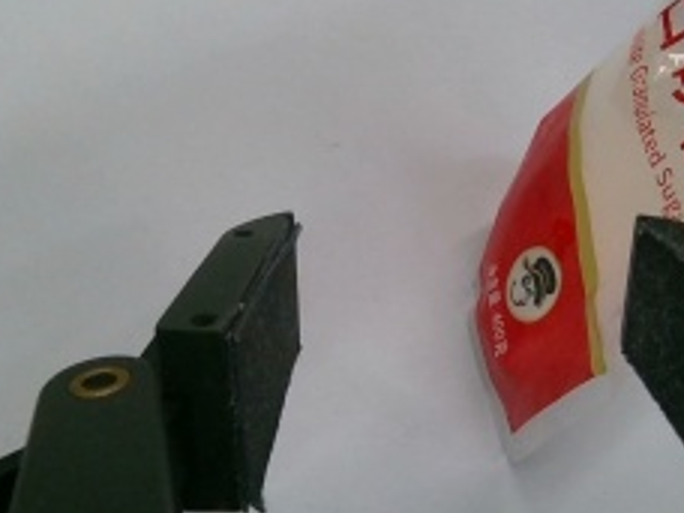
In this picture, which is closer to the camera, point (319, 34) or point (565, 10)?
point (319, 34)

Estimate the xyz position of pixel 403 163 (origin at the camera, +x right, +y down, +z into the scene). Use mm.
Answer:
(24, -36, 252)

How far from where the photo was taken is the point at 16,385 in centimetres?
18.2

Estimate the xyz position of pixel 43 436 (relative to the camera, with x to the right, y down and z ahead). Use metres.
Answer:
(-0.029, 0.017, 0.066)

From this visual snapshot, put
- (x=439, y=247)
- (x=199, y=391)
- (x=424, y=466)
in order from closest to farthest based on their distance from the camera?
1. (x=199, y=391)
2. (x=424, y=466)
3. (x=439, y=247)

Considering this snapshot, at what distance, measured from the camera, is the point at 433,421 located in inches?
7.90

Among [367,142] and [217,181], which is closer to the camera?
[217,181]

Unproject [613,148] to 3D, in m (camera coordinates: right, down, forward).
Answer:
(0.075, -0.030, 0.173)

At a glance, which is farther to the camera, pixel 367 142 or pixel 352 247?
pixel 367 142

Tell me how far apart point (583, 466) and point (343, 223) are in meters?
0.114

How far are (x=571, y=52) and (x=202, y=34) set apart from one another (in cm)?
17.7

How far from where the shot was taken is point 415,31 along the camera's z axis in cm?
29.4

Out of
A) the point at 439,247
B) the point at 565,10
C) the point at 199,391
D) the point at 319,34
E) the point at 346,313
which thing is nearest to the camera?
the point at 199,391

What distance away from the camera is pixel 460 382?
0.686ft

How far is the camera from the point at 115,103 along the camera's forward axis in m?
0.236

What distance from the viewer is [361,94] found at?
26.6cm

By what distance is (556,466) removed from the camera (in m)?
0.202

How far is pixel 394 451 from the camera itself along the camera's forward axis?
193 millimetres

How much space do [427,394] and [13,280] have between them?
12.7 centimetres

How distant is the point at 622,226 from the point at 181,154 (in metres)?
0.147

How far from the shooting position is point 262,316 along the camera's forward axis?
0.289 ft

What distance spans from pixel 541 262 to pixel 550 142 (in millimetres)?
39

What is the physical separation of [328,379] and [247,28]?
0.152 metres
